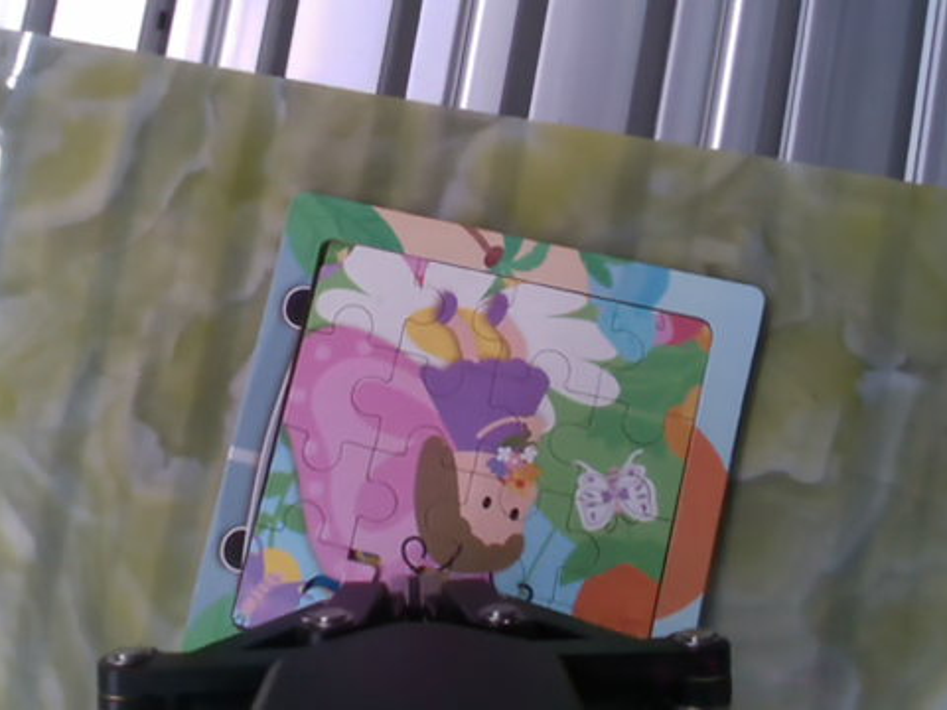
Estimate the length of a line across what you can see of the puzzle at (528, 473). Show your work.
Physical span ≈ 14.8 cm
Edge pixels: (242, 414), (719, 513)
Apparent span = √((719 - 242)² + (513 - 414)²) = 487 px
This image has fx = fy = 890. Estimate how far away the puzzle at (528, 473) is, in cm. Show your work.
Depth = focal length × physical span / apparent span = 890 × 14.8 / 487 = 27.0 cm
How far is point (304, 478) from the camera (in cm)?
27.4
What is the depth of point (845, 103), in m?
0.28
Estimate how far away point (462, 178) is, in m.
0.28
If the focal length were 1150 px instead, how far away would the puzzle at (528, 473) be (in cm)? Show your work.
Depth = focal length × physical span / apparent span = 1150 × 14.8 / 487 = 34.9 cm
